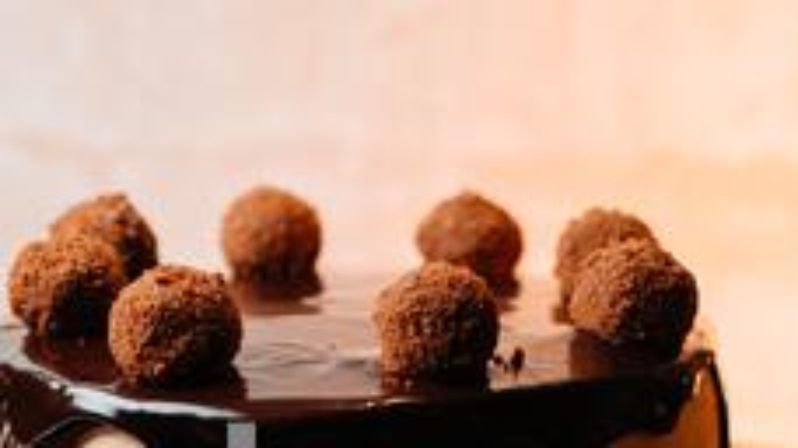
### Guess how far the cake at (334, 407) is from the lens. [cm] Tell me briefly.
The depth is 74.0 cm.

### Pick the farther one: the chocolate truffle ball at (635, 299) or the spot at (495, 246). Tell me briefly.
The spot at (495, 246), it's more distant.

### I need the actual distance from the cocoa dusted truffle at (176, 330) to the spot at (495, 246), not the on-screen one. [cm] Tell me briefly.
~18.9 cm

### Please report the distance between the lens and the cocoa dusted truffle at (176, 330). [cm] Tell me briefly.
It's about 75.9 cm away.

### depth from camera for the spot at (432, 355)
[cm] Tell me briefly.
75.9 cm, roughly.

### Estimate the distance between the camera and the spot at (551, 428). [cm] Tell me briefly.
76.1 cm.

